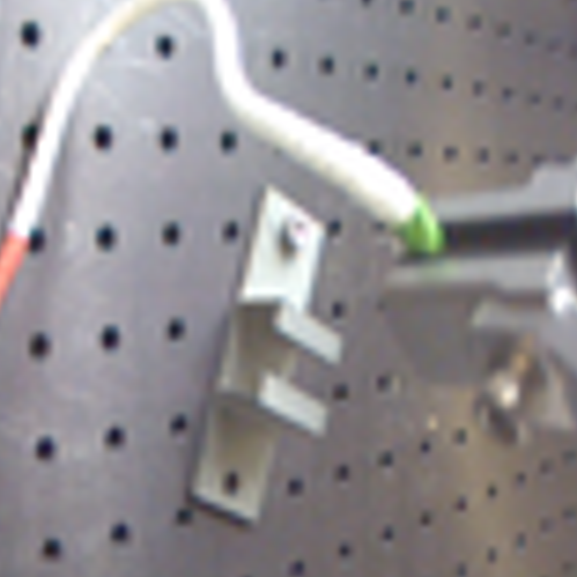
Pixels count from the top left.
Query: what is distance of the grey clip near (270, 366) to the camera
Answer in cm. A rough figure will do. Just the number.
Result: 28
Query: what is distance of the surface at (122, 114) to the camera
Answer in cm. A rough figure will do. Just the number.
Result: 25
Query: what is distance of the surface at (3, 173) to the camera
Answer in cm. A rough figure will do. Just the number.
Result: 23
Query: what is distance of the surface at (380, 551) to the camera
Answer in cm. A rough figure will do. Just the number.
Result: 33
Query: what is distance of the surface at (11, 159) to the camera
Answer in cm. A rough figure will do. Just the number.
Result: 23
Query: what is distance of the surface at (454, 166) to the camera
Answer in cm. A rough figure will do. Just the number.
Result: 36
